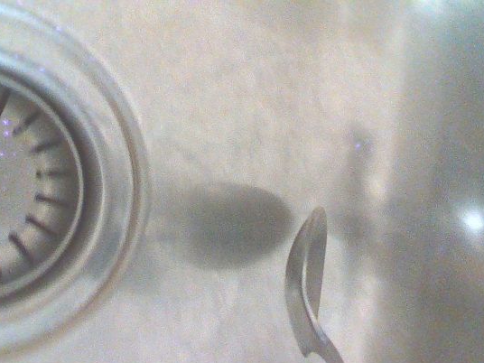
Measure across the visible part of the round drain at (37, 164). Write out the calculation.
Actual size ~ 11.2 cm
Opposite edges: (37, 20), (37, 338)
Size in the image = 338 - 20 = 318 px
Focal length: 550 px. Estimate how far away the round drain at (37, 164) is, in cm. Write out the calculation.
Depth = focal length * actual size / size in the image = 550 * 11.2 / 318 = 19.4 cm
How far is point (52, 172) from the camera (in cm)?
21.2
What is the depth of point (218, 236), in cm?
21.9
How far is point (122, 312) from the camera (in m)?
0.21
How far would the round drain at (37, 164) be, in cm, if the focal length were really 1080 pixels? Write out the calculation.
Depth = focal length * actual size / size in the image = 1080 * 11.2 / 318 = 38.0 cm
